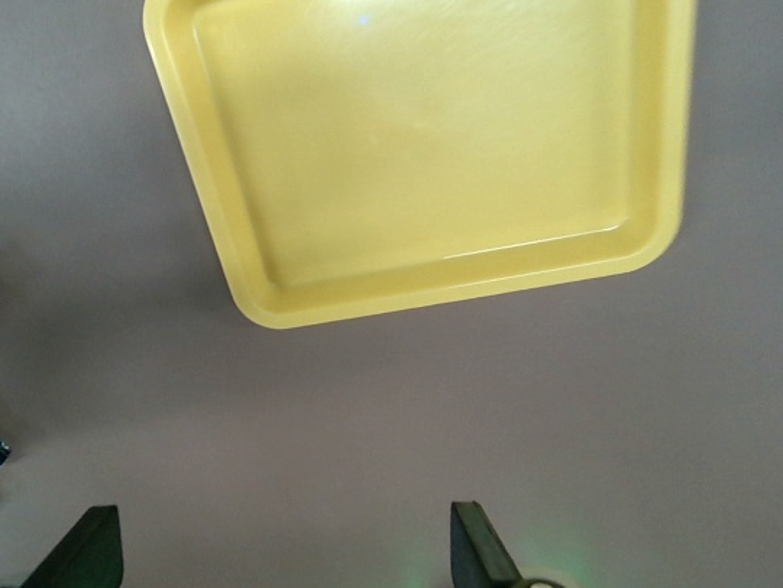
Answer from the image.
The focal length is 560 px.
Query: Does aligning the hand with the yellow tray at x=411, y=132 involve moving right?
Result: Yep.
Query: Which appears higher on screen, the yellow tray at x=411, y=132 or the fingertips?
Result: The yellow tray at x=411, y=132.
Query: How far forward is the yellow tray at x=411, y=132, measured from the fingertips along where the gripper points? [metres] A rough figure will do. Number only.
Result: 0.26
